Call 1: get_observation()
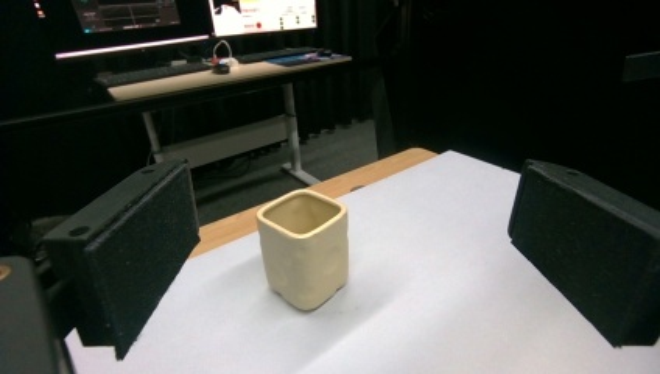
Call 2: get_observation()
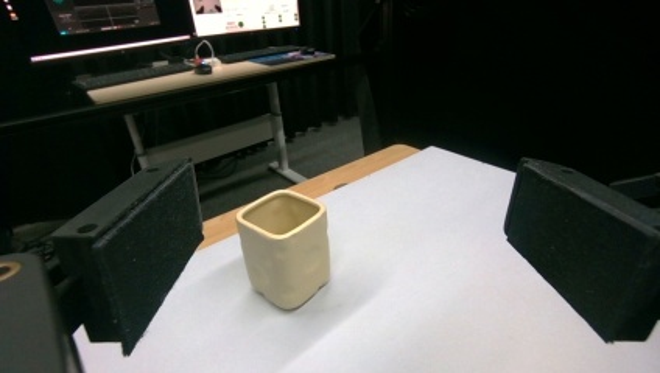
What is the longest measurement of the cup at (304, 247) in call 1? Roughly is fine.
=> around 0.14 metres
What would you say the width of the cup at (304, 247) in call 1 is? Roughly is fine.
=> around 0.09 metres
